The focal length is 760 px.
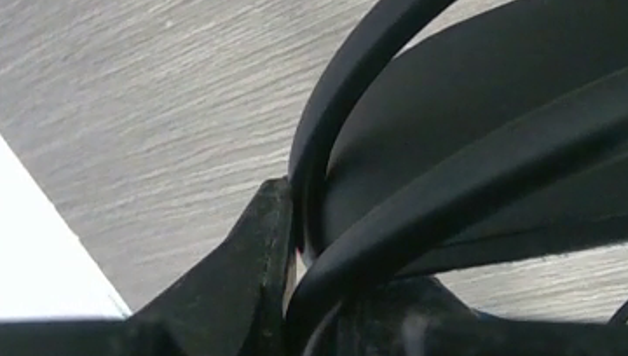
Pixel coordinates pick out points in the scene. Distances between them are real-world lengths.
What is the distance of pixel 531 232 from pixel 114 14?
0.297 metres

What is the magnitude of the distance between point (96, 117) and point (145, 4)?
79 mm

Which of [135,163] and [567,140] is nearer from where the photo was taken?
[567,140]

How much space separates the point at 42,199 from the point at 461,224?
397mm

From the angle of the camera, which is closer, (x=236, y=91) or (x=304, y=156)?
(x=304, y=156)

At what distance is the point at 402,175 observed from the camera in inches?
3.94

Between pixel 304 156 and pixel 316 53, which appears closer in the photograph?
pixel 304 156

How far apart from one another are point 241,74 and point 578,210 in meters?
0.269

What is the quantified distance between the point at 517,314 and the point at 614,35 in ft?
0.964

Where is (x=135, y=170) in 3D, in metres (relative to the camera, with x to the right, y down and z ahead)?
(-0.094, -0.005, 0.399)

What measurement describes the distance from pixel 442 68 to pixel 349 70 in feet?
0.044

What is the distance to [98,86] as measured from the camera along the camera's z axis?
1.231ft

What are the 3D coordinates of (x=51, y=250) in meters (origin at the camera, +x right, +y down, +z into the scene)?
(-0.183, 0.050, 0.536)

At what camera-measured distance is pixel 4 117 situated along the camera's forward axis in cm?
41.3

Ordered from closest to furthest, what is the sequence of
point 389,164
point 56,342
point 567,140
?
1. point 56,342
2. point 567,140
3. point 389,164

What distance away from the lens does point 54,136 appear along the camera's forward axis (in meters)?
0.407

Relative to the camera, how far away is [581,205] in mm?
82

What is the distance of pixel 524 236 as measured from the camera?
0.086 m

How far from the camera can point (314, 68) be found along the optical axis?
0.325m

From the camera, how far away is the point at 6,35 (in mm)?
378

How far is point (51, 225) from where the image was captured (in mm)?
453

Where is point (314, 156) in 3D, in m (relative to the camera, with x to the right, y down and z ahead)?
(0.000, -0.004, 0.117)

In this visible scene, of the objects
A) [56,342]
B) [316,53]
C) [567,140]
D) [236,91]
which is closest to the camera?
[56,342]
